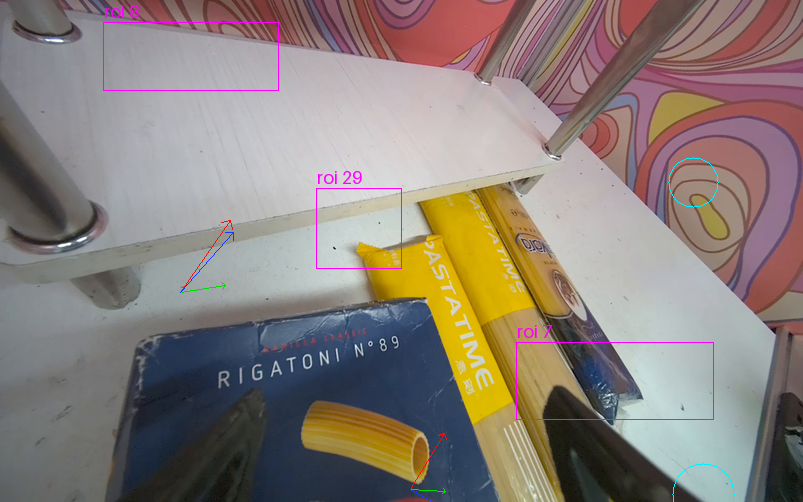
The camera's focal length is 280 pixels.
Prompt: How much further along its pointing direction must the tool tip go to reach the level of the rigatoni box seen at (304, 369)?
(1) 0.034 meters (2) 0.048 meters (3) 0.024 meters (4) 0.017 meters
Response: 1

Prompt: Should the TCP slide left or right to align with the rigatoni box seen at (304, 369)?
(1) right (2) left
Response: 2

